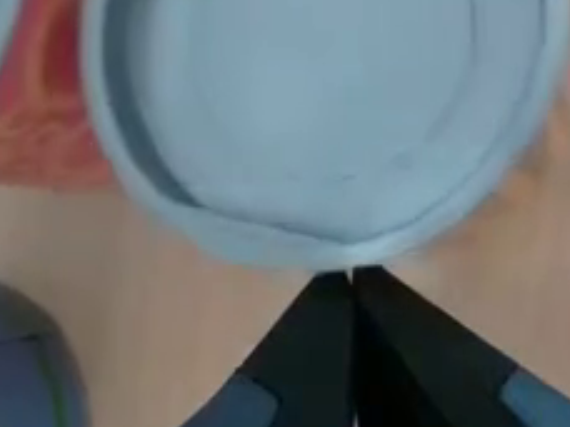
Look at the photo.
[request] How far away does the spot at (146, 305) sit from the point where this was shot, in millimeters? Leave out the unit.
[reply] 176
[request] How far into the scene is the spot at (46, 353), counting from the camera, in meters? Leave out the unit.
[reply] 0.172
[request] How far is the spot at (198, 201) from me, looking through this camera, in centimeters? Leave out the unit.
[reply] 10.6
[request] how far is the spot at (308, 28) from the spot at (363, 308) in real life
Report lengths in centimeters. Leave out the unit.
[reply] 3.6
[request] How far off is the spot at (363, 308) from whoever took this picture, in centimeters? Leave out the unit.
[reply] 9.4
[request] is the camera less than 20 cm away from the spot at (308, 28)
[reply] yes
